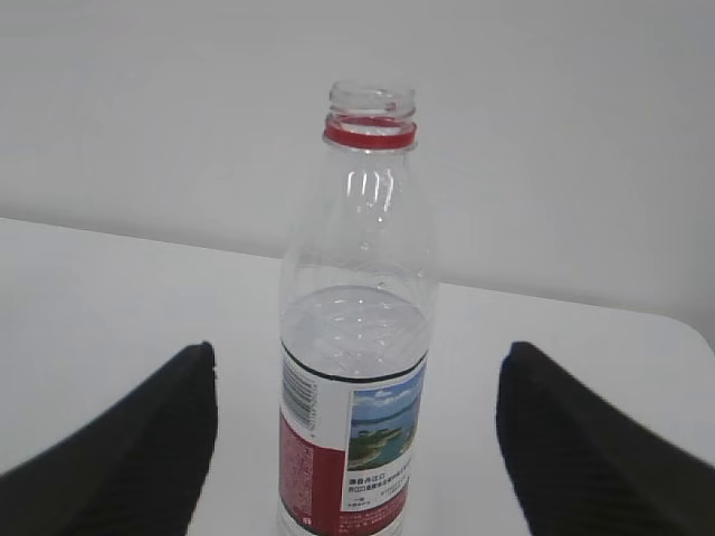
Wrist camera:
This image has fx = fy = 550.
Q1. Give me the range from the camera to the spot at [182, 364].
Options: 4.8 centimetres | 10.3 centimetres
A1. 10.3 centimetres

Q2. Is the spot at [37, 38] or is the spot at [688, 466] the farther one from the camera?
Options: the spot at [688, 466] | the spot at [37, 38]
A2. the spot at [37, 38]

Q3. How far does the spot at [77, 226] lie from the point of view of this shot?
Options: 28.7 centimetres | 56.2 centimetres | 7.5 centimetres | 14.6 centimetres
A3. 56.2 centimetres

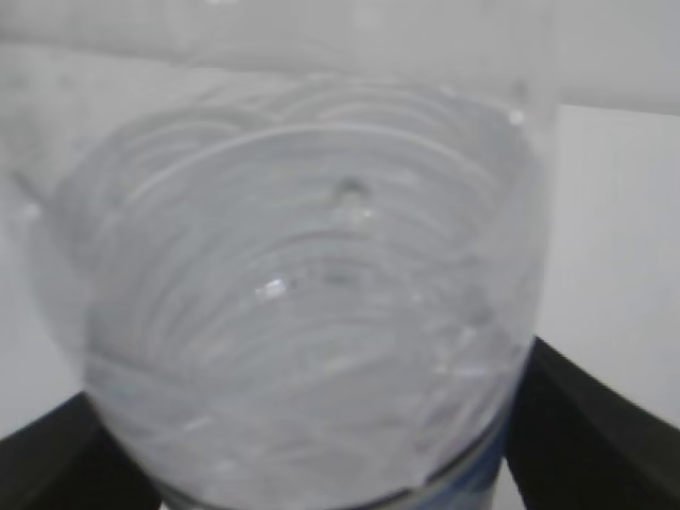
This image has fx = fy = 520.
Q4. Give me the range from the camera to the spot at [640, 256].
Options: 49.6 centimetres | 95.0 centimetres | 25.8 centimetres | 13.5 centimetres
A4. 25.8 centimetres

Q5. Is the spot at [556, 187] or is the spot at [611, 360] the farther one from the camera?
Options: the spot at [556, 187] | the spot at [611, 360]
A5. the spot at [556, 187]

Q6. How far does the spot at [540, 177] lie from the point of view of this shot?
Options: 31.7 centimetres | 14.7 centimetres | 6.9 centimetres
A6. 31.7 centimetres

